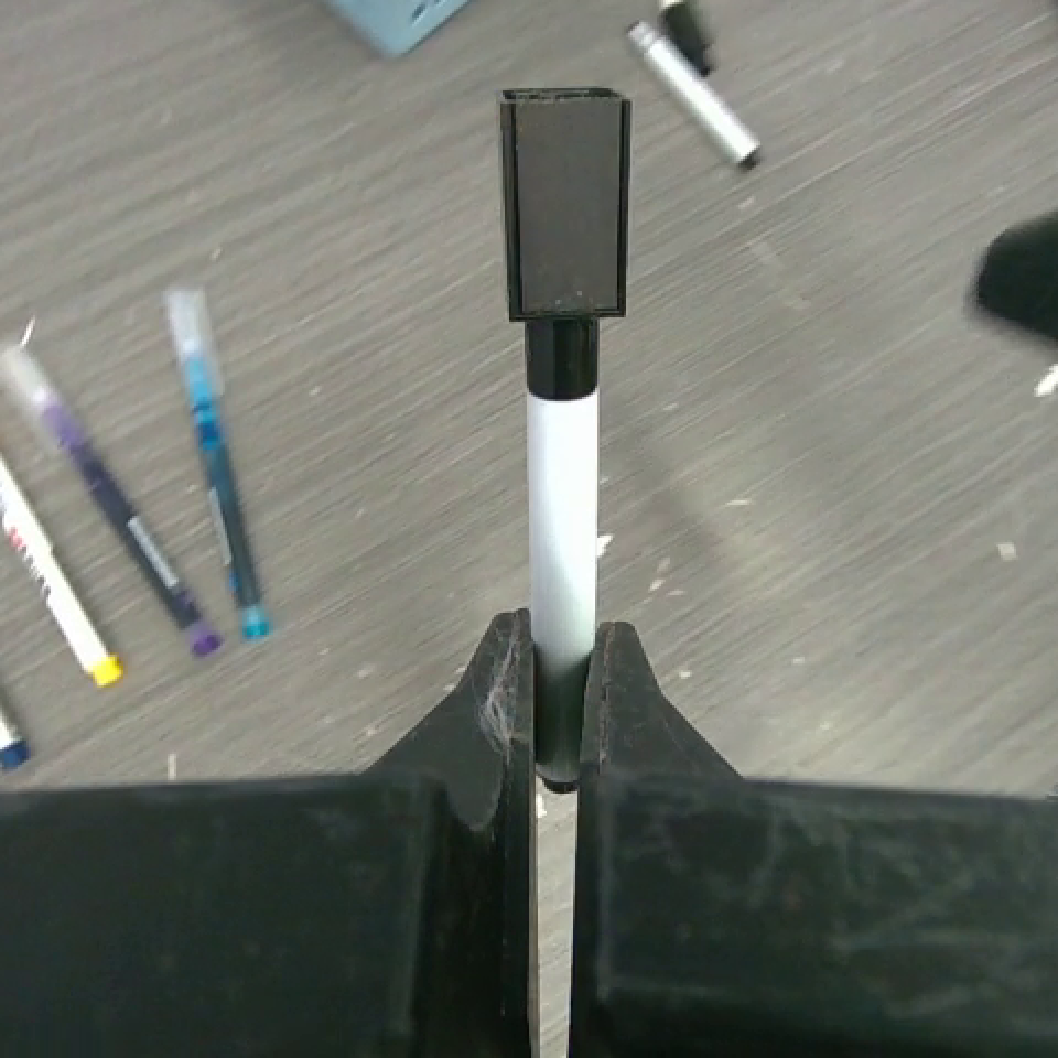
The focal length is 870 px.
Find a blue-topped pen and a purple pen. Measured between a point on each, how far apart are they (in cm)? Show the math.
Blue-topped pen: at (190, 320), depth ~ 33.9 cm
Purple pen: at (23, 375), depth ~ 32.7 cm
Offset in the image plane ~ 6.4 cm
Depth offset = 33.9 - 32.7 = 1.2 cm
Total distance = sqrt(offset in the image plane**2 + depth offset**2) = sqrt(6.4**2 + 1.2**2) = 6.5 cm
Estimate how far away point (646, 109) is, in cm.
38.7
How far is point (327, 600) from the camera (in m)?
0.337
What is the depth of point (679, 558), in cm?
36.0
